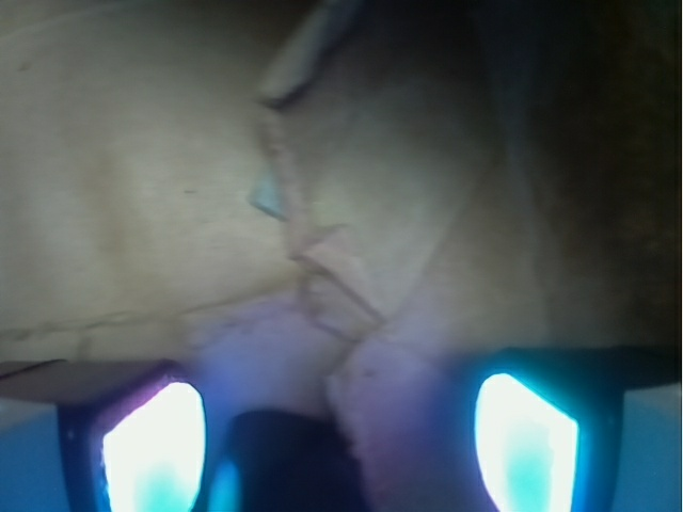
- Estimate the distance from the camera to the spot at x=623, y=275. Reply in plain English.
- Roughly 71 millimeters.
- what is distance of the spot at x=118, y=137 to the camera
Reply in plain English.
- It's 65 millimeters away.
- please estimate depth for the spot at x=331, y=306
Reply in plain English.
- Roughly 70 millimeters from the viewpoint.
